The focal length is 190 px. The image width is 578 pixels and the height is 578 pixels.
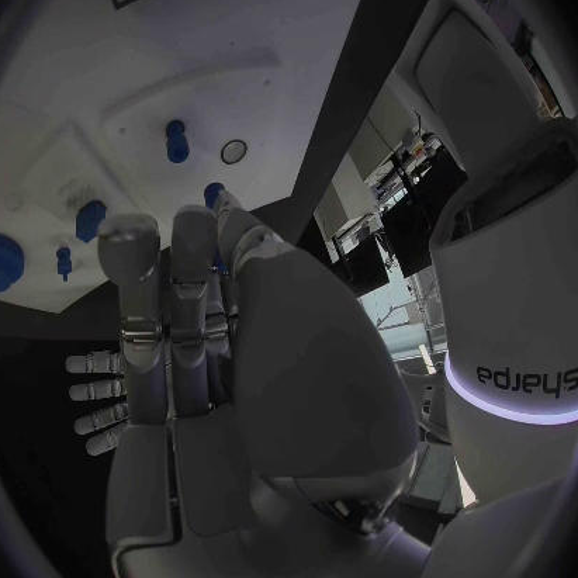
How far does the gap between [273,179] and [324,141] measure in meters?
0.067

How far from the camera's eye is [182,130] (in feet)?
0.288

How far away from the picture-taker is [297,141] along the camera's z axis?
0.537 ft

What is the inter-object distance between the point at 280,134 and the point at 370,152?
96.6 cm

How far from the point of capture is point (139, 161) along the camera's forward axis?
9.0 cm

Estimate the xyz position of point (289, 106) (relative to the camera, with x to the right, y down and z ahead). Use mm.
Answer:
(3, -115, 121)

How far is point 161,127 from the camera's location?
0.080 meters

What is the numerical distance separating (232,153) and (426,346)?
12.640 ft

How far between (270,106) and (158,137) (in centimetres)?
8.1

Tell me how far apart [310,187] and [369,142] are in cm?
86.7

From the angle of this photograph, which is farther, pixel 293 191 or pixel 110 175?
pixel 293 191

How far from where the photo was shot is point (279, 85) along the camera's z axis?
0.100 metres

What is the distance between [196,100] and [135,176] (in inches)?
2.52

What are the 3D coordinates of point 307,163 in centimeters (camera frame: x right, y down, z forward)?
(2.4, -12.1, 20.9)

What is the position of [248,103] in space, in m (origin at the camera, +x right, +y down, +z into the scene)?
(-0.025, -0.100, 0.101)

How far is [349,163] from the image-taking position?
1.319 meters

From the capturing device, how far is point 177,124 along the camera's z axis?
3.31 inches

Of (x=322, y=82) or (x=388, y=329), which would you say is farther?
(x=388, y=329)

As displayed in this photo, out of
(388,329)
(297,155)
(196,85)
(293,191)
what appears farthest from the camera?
(388,329)

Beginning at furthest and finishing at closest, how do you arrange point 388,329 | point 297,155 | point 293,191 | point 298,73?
point 388,329, point 293,191, point 297,155, point 298,73

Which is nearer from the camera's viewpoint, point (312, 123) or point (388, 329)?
point (312, 123)

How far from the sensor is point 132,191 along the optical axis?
10.6cm

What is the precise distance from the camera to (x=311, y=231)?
1.440 metres
